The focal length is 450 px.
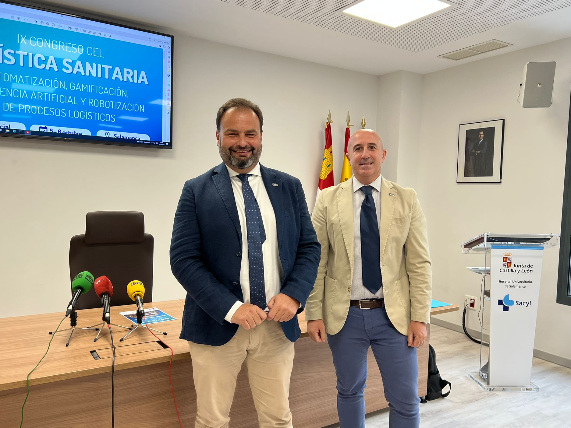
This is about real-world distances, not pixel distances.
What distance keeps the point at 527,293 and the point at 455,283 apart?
5.10 ft

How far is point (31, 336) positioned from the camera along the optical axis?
2.01 m

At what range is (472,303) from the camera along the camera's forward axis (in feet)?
15.0

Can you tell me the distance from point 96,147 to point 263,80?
177 centimetres

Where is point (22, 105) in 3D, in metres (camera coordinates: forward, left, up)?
(3.40, 1.98, 0.81)

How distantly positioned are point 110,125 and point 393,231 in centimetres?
272

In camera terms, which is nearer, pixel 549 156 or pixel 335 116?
pixel 549 156

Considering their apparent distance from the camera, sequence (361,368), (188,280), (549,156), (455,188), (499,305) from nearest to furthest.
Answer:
(188,280) → (361,368) → (499,305) → (549,156) → (455,188)

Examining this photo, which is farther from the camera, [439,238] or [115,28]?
[439,238]

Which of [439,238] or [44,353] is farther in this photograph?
[439,238]

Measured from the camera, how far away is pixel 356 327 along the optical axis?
1.99 metres

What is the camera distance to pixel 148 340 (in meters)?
2.00

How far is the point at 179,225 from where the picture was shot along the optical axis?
1707 mm

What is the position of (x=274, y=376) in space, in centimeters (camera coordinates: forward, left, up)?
(173, 4, -63)

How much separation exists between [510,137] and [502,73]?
651mm

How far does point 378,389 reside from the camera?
2740 mm

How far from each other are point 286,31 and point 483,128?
87.1 inches

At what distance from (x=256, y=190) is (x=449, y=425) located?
199 centimetres

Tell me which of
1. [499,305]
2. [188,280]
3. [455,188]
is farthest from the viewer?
[455,188]

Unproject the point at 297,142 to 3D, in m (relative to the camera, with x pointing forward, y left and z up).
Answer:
(4.87, -0.13, 0.78)

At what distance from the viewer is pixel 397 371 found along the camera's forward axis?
6.37 ft

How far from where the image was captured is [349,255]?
203 centimetres

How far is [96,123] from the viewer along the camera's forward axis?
3.68m
